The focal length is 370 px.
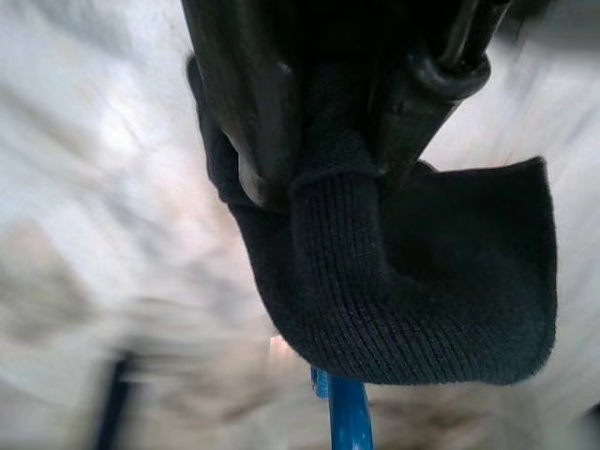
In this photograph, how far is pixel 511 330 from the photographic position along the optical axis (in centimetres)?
7.0

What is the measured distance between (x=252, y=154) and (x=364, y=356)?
40 mm

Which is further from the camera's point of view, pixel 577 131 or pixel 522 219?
pixel 577 131

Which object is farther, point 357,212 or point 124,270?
point 124,270

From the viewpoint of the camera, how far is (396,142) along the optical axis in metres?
0.063

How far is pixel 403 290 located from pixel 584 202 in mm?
1211

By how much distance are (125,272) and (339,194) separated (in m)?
0.928

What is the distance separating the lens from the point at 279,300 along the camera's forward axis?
0.231ft

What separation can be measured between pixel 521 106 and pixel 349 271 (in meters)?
0.954

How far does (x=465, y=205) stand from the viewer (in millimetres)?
100

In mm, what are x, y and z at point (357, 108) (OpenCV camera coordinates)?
(10, -21, 63)

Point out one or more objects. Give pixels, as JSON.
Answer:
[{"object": "blue hanger", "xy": [346, 416]}]

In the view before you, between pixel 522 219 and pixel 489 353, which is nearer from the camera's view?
pixel 489 353

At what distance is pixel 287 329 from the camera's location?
6.9 cm

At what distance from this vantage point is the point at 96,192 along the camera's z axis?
2.588ft

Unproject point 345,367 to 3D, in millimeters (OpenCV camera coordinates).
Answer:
(8, 23, 63)

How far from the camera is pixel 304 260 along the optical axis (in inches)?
2.55

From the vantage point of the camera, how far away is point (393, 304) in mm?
62
